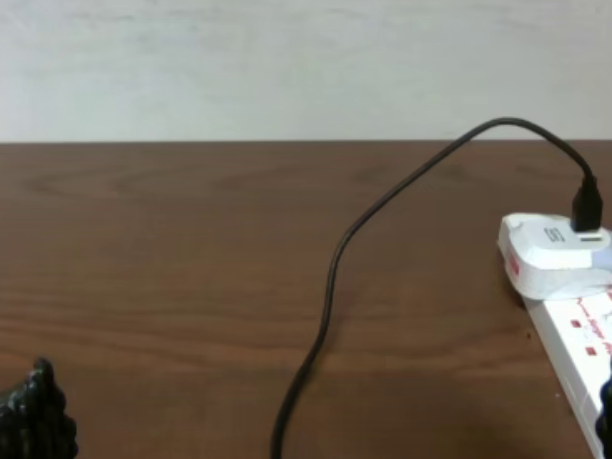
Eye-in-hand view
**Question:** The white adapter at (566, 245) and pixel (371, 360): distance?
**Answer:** 13.6 centimetres

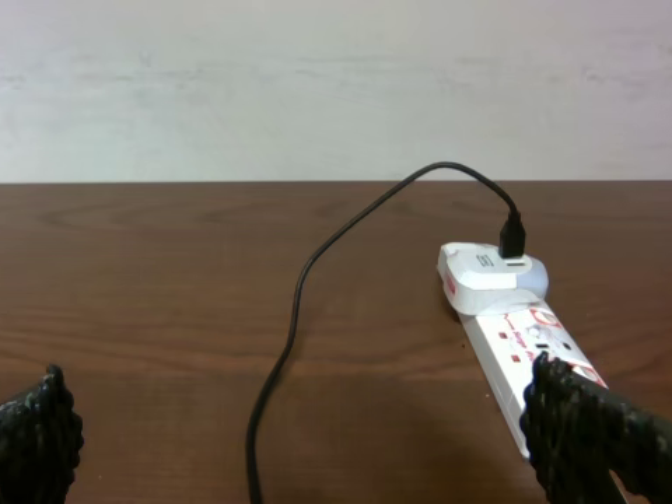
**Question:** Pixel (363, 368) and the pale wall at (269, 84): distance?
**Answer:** 37.5 centimetres

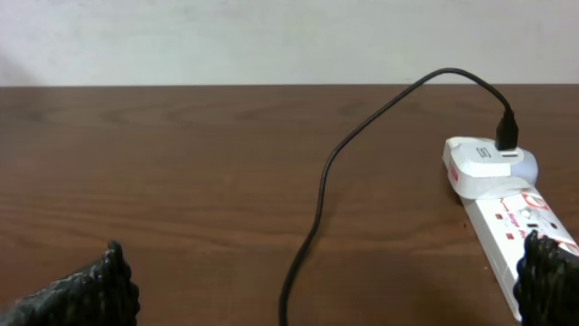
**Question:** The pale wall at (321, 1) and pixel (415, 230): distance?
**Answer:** 35.9 centimetres

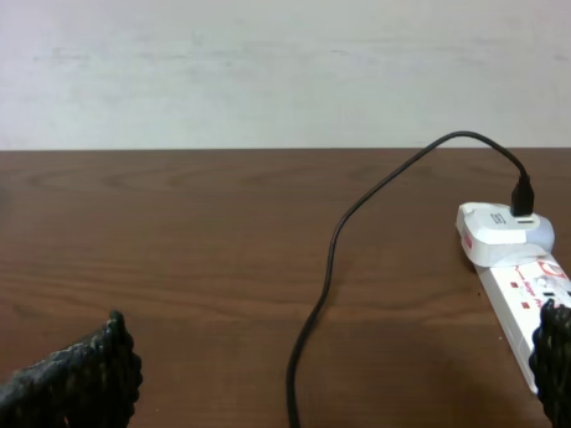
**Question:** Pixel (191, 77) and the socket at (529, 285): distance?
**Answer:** 49.9 centimetres

